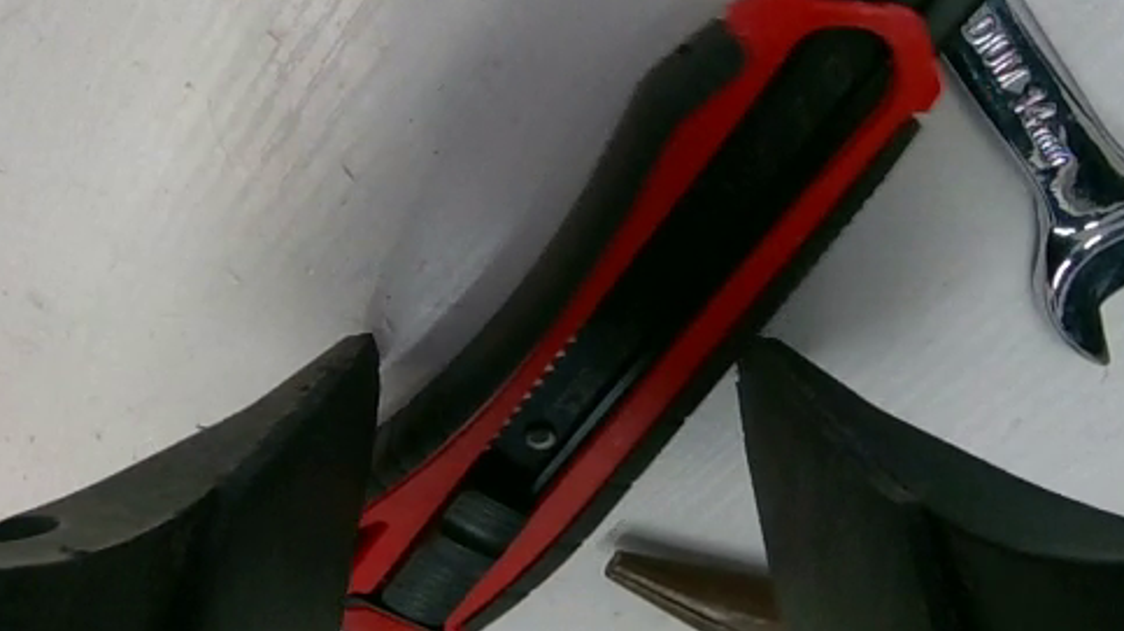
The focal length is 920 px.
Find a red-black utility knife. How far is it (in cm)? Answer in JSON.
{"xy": [752, 140], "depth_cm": 12.0}
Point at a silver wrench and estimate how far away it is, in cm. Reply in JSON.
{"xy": [1120, 227], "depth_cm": 13.1}
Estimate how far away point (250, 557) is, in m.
0.092
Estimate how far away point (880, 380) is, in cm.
14.8
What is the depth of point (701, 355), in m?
0.135
